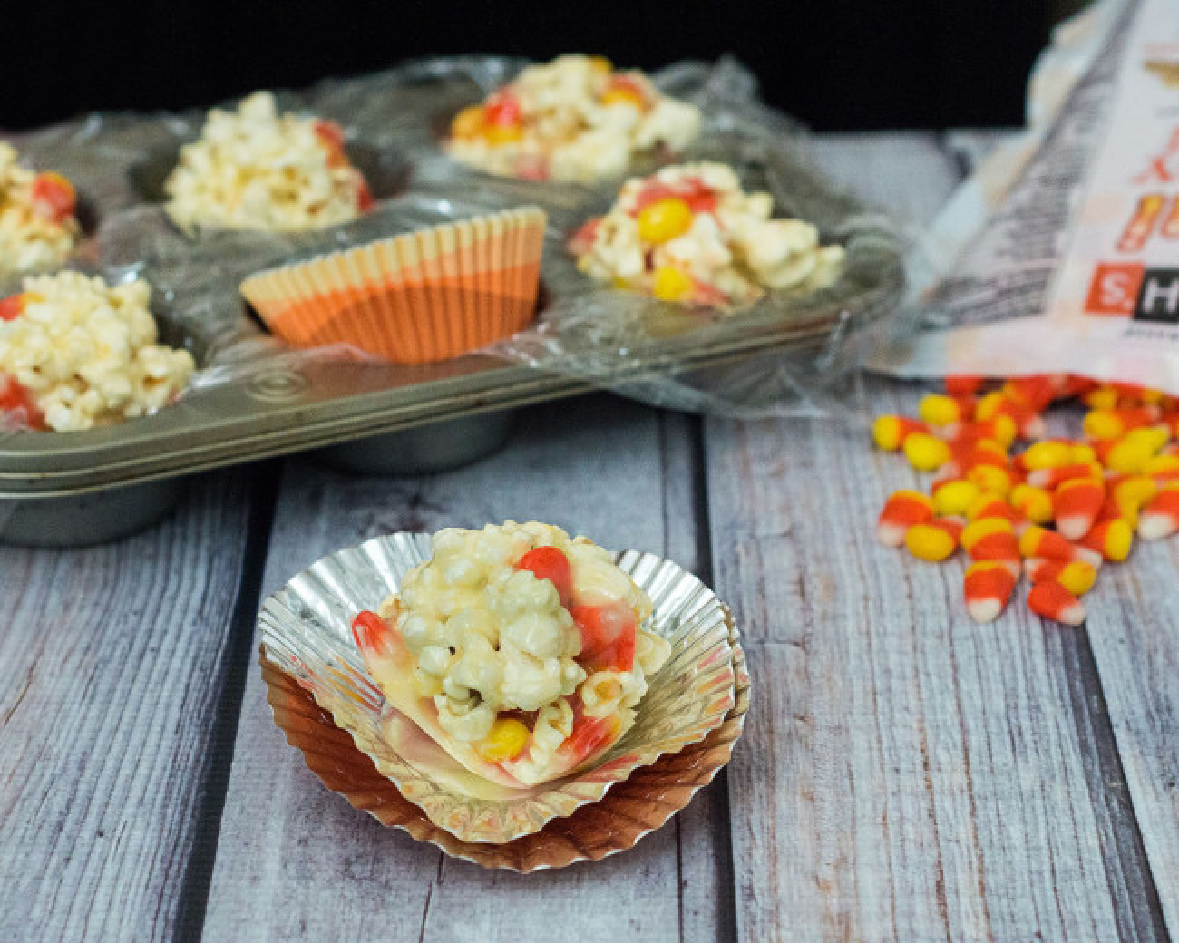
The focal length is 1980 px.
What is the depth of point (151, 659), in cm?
42.9
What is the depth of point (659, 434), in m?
0.510
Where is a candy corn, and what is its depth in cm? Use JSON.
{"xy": [1062, 573], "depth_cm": 44.4}
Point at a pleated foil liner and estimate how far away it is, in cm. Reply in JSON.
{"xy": [503, 816], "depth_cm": 36.5}
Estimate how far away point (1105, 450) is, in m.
0.488
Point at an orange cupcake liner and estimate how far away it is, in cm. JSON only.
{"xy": [412, 291], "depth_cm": 46.1}
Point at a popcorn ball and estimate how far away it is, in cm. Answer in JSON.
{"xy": [516, 651], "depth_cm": 36.0}
